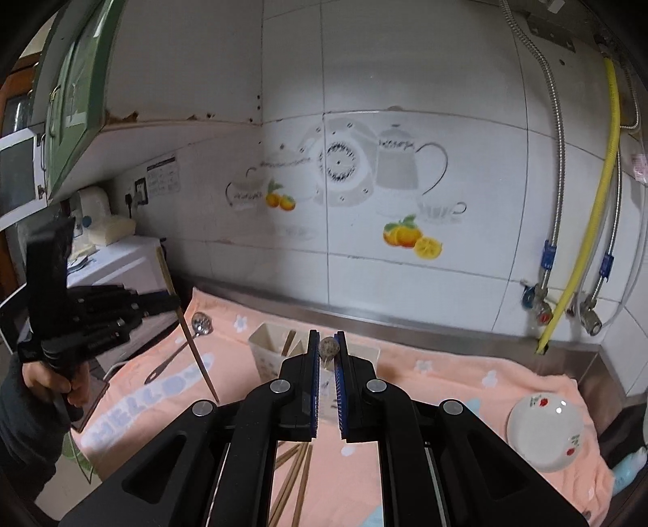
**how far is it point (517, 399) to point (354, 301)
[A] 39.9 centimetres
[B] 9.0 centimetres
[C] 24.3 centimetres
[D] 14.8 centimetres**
A

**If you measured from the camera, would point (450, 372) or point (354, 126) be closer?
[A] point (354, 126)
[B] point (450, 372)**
A

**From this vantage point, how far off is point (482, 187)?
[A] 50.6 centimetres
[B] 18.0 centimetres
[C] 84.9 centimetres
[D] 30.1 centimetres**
D

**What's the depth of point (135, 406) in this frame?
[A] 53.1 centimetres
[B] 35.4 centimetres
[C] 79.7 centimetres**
B

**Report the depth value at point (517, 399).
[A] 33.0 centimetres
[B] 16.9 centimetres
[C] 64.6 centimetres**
A

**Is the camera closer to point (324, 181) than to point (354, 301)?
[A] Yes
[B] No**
A

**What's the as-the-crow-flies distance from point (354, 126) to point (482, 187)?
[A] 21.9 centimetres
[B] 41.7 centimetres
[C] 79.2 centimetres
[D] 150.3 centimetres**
A

